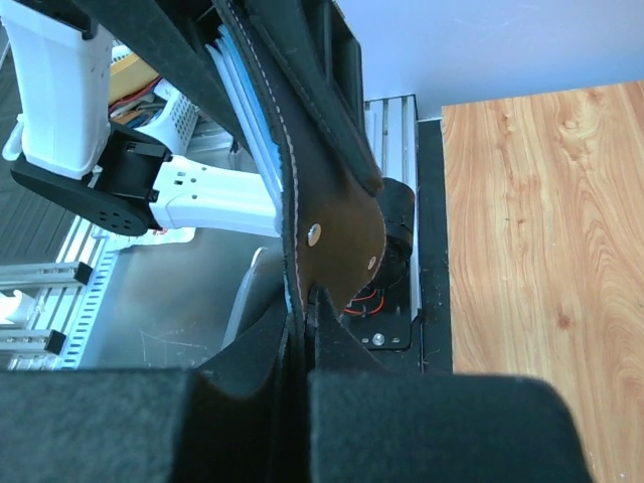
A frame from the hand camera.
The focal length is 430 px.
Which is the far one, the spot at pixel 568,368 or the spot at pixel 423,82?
spot at pixel 423,82
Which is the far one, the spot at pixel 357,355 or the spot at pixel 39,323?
spot at pixel 39,323
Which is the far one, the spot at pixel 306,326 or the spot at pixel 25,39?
spot at pixel 25,39
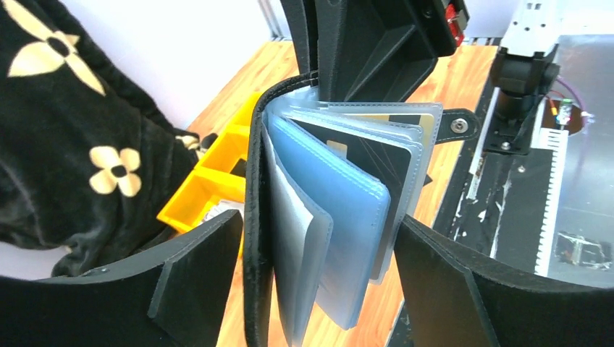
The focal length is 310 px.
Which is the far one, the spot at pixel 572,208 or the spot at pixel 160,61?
spot at pixel 160,61
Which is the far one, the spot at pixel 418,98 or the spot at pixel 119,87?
spot at pixel 418,98
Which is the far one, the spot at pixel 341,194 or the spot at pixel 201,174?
spot at pixel 201,174
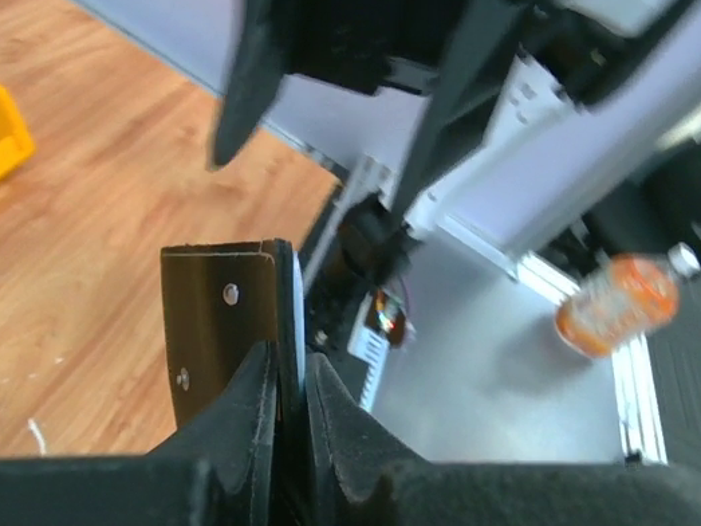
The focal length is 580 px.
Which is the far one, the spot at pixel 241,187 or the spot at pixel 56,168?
spot at pixel 241,187
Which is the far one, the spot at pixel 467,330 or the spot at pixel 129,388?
spot at pixel 467,330
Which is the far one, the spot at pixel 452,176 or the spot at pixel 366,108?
spot at pixel 366,108
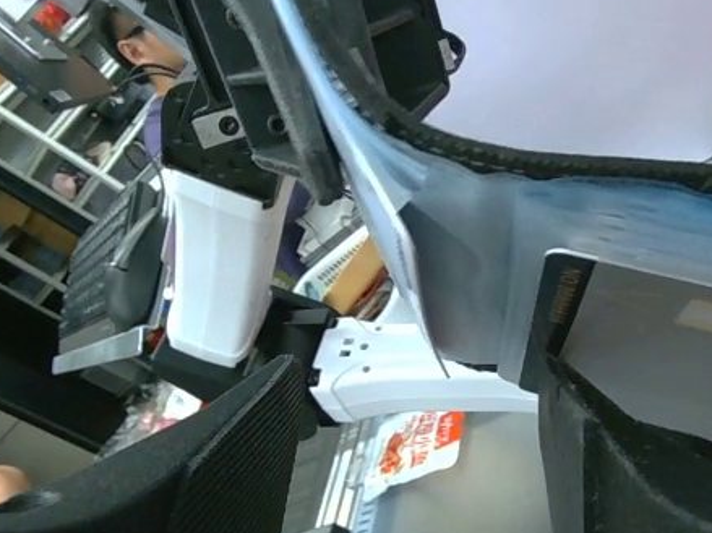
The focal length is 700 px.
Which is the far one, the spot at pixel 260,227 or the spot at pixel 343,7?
spot at pixel 260,227
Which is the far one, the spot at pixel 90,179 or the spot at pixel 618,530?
spot at pixel 90,179
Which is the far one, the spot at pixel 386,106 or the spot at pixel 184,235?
spot at pixel 184,235
